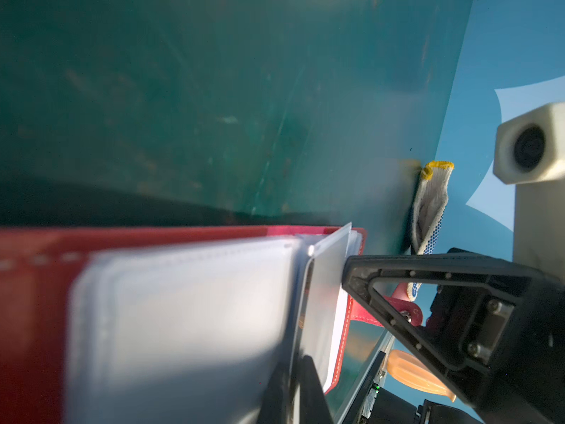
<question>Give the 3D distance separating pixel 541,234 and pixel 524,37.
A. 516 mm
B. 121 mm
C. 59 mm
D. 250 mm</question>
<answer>A</answer>
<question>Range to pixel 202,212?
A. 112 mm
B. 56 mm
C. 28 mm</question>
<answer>B</answer>
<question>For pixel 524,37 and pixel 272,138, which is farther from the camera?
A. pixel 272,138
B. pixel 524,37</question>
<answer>B</answer>
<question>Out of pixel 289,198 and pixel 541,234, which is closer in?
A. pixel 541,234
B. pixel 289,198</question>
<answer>B</answer>
